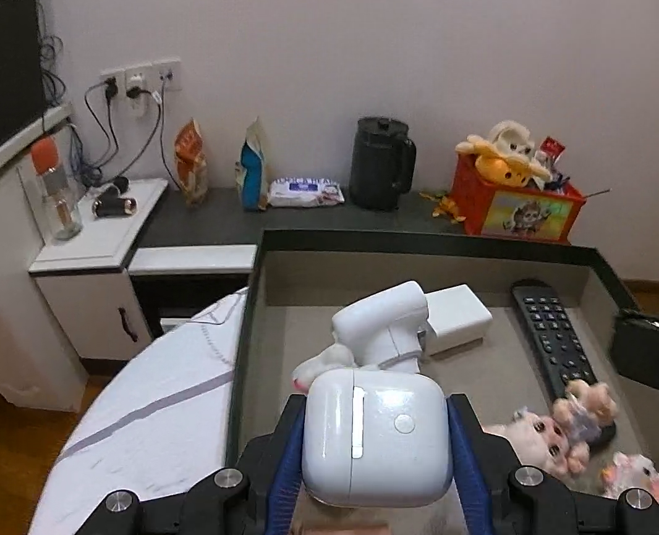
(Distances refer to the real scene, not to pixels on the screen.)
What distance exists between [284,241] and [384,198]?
0.746 meters

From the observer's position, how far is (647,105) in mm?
879

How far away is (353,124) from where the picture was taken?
3.247ft

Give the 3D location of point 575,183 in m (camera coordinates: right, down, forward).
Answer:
(0.833, -0.314, 1.098)

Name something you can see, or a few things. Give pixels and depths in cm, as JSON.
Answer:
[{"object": "box", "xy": [600, 262], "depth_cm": 26.6}]

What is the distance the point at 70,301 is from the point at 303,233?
857 mm

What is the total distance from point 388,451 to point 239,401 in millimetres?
97

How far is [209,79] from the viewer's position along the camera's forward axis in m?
0.887

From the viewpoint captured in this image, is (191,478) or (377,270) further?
(377,270)

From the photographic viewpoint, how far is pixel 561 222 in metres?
0.912

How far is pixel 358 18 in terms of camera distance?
80.7 centimetres

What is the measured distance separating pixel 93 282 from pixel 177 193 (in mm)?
375

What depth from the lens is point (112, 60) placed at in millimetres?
811

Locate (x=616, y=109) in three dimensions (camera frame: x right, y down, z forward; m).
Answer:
(0.908, -0.556, 0.910)

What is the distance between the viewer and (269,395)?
0.727 feet

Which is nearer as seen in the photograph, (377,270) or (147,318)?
(377,270)

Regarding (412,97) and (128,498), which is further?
(412,97)

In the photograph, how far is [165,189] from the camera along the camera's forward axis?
3.410 feet
